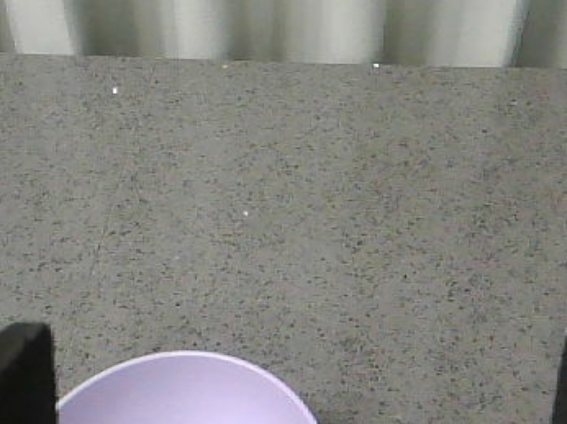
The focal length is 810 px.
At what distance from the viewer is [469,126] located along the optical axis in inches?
24.66

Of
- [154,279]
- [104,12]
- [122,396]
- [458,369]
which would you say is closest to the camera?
[122,396]

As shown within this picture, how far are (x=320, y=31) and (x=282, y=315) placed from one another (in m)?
0.303

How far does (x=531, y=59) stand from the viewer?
0.718m

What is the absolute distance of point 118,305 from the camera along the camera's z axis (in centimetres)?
49.1

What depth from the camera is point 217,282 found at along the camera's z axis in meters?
0.504

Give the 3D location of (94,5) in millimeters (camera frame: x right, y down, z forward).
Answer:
(-159, -175, 688)

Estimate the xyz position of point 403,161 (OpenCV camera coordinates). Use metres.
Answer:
(0.089, -0.037, 0.595)

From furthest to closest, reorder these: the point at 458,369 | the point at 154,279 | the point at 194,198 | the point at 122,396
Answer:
the point at 194,198 > the point at 154,279 > the point at 458,369 > the point at 122,396

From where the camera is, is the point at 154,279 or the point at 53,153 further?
the point at 53,153

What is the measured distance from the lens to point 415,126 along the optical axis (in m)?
0.628

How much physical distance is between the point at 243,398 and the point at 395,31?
1.365 feet

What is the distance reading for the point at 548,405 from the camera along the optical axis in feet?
1.445

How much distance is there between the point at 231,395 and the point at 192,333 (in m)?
0.091

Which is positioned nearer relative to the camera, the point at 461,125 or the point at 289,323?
the point at 289,323

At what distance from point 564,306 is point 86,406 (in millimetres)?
285

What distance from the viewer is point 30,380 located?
0.362ft

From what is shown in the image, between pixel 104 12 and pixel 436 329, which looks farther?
pixel 104 12

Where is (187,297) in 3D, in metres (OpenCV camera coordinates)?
(-0.058, 0.051, 0.495)

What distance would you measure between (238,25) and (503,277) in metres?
0.327

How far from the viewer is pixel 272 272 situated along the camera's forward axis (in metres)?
0.510

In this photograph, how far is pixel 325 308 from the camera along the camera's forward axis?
489 millimetres

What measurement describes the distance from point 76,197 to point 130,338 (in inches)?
5.32
